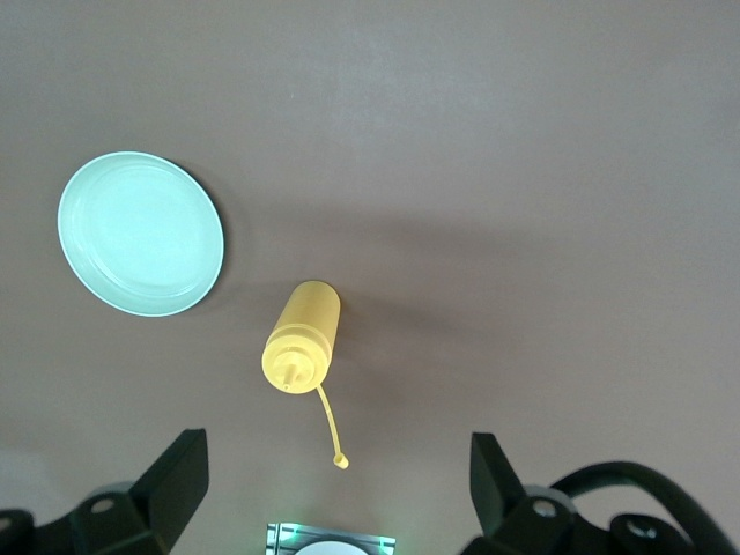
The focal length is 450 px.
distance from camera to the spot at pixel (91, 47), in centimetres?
That's 49.0 centimetres.
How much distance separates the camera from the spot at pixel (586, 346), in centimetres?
Depth: 57.4 centimetres.
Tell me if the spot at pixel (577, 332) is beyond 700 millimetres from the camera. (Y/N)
N.
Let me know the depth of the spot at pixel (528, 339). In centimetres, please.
Estimated at 57.3 centimetres.
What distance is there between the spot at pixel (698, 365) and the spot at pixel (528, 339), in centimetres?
Around 22.7 centimetres, point to point.
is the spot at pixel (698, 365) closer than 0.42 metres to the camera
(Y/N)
N.
